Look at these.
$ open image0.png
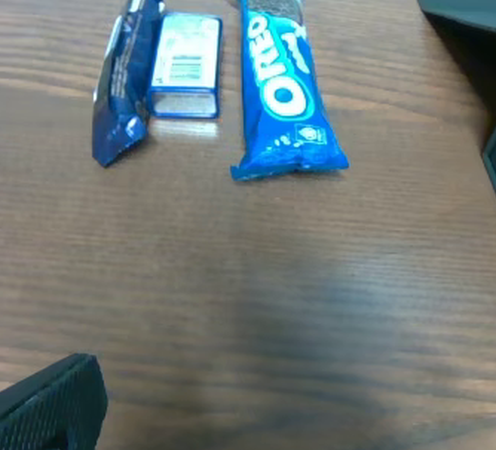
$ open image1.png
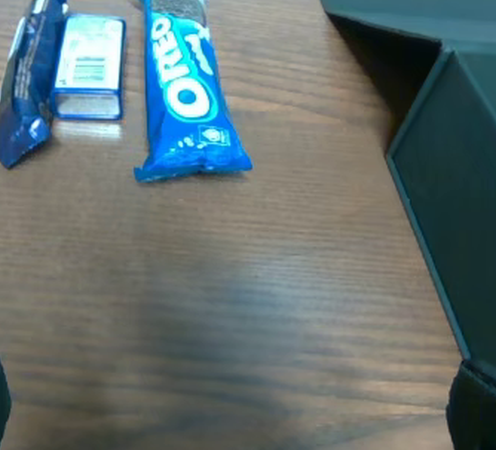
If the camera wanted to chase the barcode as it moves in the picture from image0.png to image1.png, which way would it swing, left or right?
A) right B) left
B
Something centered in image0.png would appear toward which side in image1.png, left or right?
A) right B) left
B
